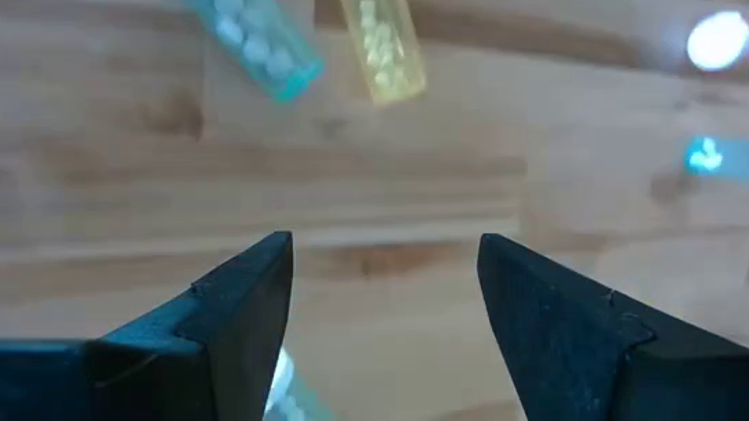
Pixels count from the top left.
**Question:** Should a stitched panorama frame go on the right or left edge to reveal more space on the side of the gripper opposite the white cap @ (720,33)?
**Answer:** left

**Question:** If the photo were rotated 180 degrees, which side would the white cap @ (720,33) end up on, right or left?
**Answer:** left

